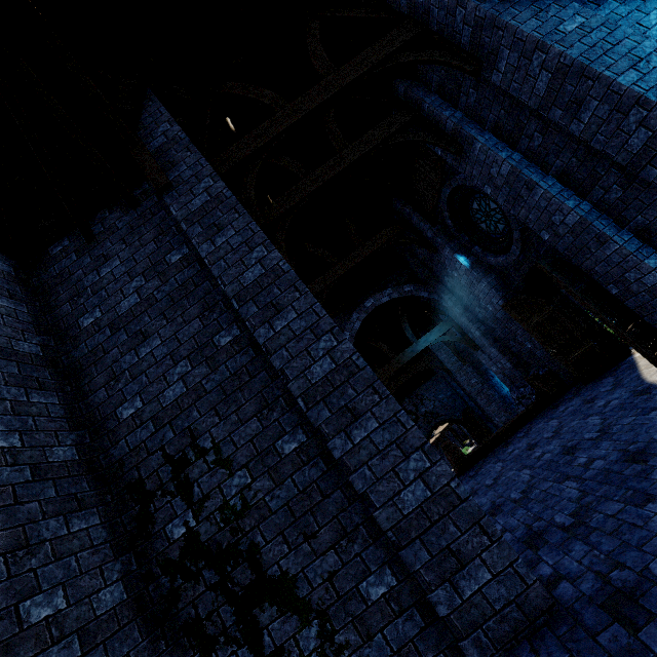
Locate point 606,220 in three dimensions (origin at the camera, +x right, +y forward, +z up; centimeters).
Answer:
(453, 536, 177)

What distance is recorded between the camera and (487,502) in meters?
5.58

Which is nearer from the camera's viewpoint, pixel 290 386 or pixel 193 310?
pixel 290 386

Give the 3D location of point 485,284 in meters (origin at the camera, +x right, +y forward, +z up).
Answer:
(4.46, 9.36, 1.24)

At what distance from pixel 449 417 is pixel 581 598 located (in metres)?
18.3

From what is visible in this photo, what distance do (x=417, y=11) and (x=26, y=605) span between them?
29.5ft

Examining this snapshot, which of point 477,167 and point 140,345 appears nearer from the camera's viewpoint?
point 140,345

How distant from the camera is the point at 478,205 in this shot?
27.6ft

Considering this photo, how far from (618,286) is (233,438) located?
22.0 ft

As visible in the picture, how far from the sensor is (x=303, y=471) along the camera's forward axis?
139 inches

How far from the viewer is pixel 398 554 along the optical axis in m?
3.14

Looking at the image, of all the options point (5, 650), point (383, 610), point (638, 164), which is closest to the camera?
point (5, 650)

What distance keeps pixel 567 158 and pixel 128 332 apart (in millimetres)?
7216

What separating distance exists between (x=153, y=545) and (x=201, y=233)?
373cm

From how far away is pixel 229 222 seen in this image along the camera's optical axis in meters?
4.36

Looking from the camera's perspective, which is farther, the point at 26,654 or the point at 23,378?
the point at 23,378

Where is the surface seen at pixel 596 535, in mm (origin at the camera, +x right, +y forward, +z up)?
(2487, 3043, -1916)

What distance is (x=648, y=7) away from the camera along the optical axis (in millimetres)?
4516

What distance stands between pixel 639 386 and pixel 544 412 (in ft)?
9.74

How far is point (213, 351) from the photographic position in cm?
415

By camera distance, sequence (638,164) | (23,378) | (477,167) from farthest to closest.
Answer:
(477,167)
(638,164)
(23,378)

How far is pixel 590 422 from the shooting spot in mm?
5570

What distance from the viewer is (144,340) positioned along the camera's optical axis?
4.39 m
